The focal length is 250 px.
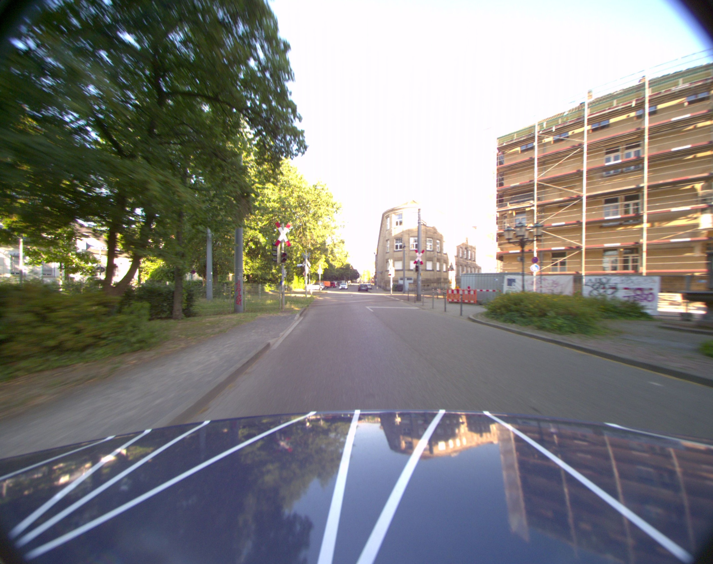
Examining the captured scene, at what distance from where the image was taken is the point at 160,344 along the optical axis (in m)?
4.89

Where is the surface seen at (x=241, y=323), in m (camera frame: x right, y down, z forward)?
(-4.15, 1.38, 8.92)

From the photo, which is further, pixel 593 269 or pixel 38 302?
pixel 593 269

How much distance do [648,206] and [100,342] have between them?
2996cm

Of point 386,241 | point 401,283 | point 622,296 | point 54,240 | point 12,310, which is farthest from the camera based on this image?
point 386,241

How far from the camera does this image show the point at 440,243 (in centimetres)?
4990

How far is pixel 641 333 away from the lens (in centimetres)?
729

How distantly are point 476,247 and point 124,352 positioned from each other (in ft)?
242

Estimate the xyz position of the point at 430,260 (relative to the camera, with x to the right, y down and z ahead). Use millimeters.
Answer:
(13647, -4666, 47271)

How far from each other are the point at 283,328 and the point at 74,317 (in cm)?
546

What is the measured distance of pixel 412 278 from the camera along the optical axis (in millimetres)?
46332

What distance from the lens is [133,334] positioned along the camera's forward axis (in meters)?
5.02

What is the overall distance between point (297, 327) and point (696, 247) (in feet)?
85.5

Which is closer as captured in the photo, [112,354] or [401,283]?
[112,354]

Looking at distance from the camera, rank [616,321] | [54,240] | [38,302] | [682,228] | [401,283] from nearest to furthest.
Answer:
[38,302] → [54,240] → [616,321] → [682,228] → [401,283]

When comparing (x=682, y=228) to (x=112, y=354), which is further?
(x=682, y=228)

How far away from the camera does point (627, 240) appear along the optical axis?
19.0m

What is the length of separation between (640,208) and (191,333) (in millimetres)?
29101

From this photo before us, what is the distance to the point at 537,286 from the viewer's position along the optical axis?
14435 millimetres

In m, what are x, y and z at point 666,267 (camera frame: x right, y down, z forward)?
(21.90, -1.20, 17.75)

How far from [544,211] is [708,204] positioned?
925 cm

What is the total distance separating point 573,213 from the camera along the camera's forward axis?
21011 mm

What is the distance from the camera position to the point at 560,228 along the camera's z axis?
21487mm
